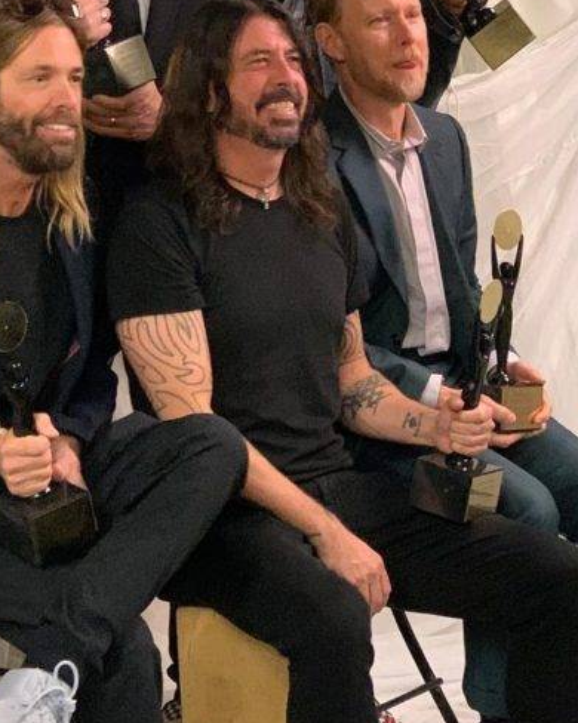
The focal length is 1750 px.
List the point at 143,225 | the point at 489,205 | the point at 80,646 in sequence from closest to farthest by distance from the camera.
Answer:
1. the point at 80,646
2. the point at 143,225
3. the point at 489,205

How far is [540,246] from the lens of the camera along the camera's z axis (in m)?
3.80

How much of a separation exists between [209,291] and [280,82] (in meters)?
0.33

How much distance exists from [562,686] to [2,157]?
1.09 meters

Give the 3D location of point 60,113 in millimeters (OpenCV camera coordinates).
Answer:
(-318, -345, 2404)

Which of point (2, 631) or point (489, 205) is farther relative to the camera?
point (489, 205)

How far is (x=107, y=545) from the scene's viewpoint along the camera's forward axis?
2.28m

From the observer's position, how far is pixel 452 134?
9.87 feet

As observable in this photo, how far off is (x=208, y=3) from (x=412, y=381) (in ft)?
2.22

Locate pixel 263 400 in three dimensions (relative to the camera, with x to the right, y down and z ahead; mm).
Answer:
(-38, 57, 2575)

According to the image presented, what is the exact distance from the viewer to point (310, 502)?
99.0 inches

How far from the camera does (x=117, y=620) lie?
2197 mm

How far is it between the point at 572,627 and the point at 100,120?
3.40ft

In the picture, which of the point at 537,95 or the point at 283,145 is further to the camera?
the point at 537,95

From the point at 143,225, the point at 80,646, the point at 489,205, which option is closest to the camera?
the point at 80,646

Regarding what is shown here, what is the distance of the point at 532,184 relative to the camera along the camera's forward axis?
3.79 metres

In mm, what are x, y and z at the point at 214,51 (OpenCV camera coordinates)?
(-112, -466, 2604)

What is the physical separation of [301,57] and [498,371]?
57cm

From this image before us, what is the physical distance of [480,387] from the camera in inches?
105

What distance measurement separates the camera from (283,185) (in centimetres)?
266

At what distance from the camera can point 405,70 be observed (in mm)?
2868

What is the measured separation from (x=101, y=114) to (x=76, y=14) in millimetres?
216

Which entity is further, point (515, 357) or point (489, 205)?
point (489, 205)
